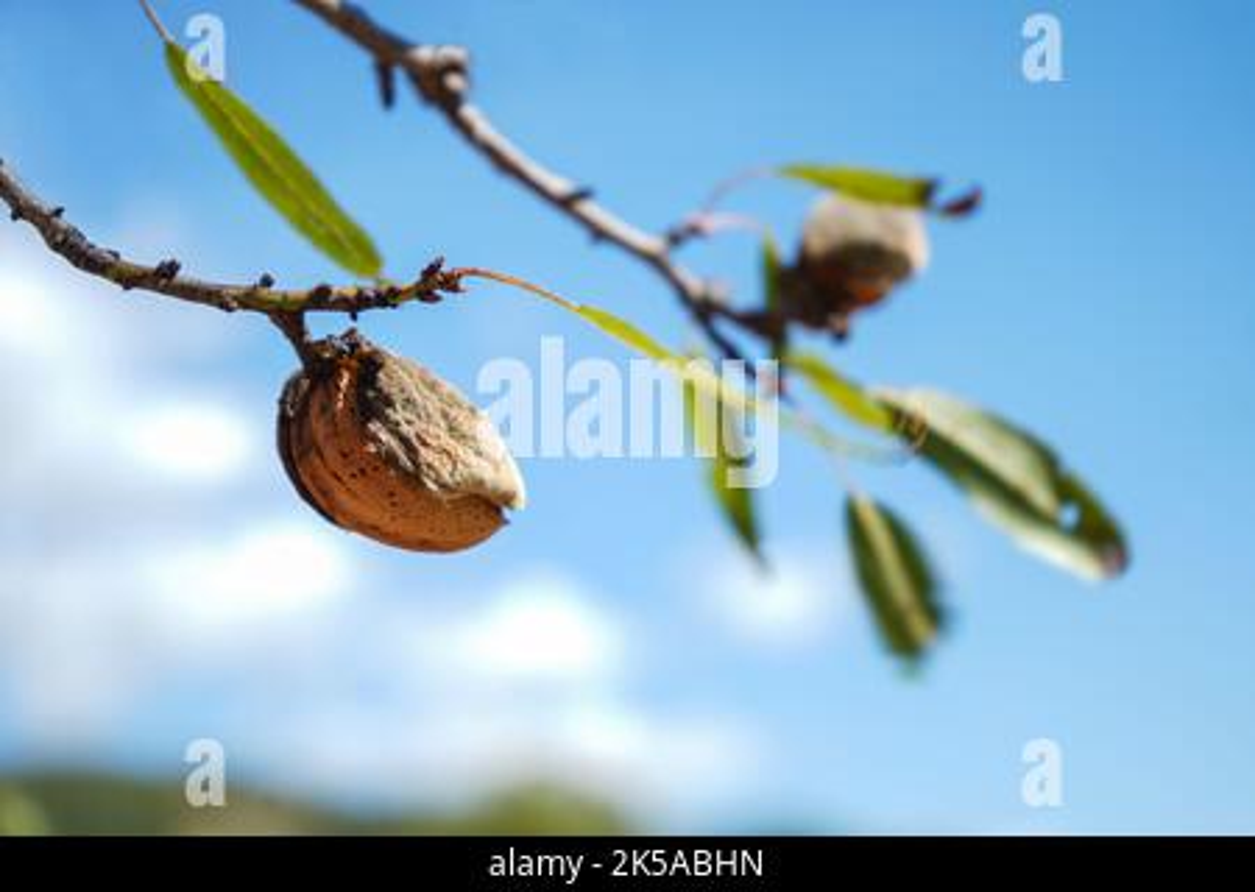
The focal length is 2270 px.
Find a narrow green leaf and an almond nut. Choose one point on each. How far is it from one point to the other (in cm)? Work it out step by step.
Narrow green leaf: pixel (695, 372), depth: about 31.2 cm
Almond nut: pixel (394, 450), depth: about 33.4 cm
Gap across the image: about 4.5 cm
Depth gap = 33.4 - 31.2 = 2.2 cm
Total distance = sqrt(gap across the image^2 + depth gap^2) = sqrt(4.5^2 + 2.2^2) = 5.0 cm
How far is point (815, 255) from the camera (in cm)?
38.8
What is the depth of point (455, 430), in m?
0.340
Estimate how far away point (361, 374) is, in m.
0.337
